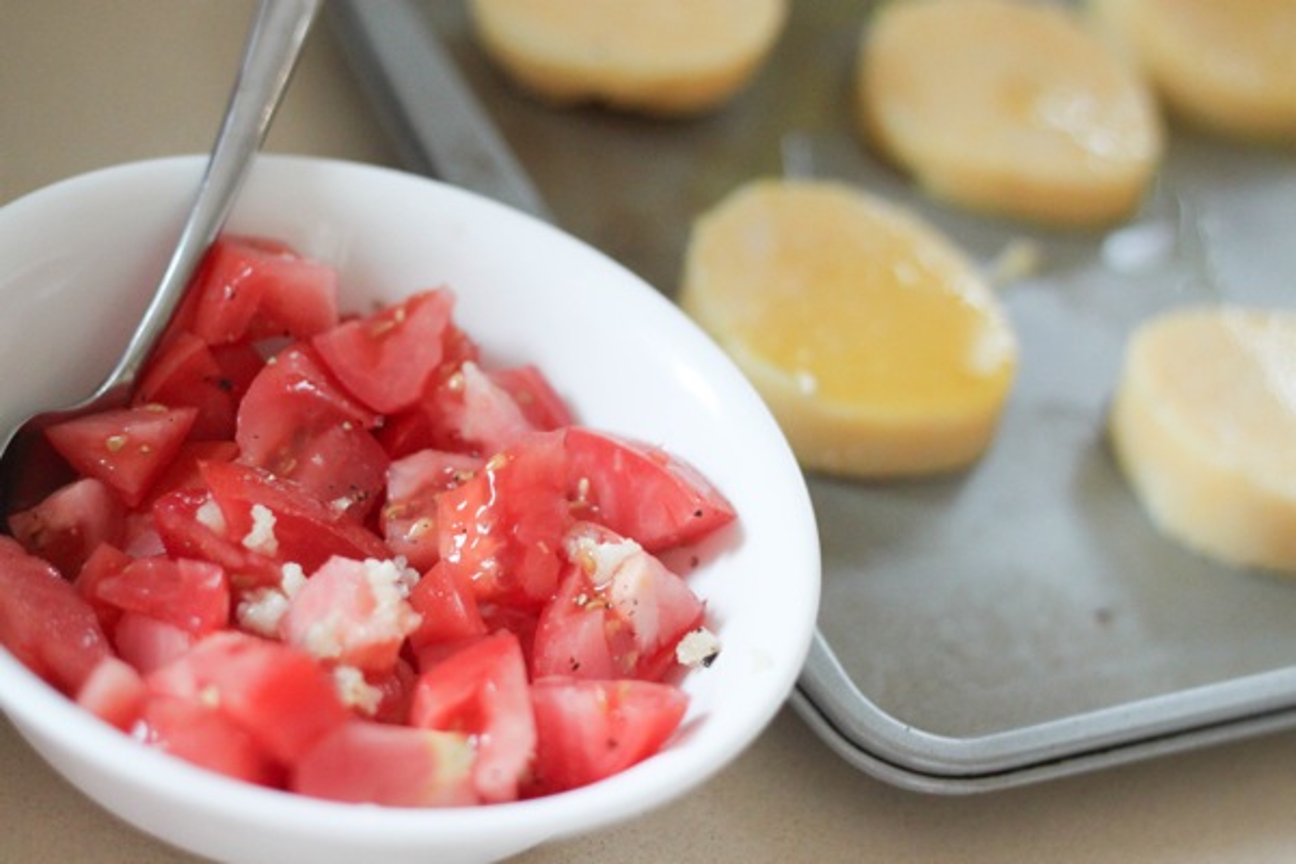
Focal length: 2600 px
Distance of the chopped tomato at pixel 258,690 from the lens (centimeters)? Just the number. 40.5
